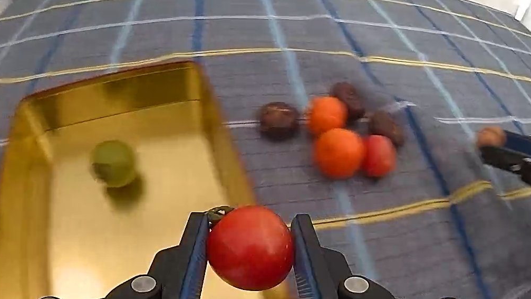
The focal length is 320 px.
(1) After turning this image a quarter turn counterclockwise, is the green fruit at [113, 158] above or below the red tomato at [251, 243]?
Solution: Below
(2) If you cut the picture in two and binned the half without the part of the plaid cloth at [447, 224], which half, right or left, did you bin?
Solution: Left
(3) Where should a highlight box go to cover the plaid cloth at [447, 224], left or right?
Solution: Right
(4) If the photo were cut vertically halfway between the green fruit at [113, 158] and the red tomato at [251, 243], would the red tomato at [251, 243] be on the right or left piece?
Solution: Right
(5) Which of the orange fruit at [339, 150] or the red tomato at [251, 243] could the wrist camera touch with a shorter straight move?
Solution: The red tomato
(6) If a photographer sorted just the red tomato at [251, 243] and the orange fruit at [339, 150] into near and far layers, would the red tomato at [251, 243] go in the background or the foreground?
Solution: The foreground
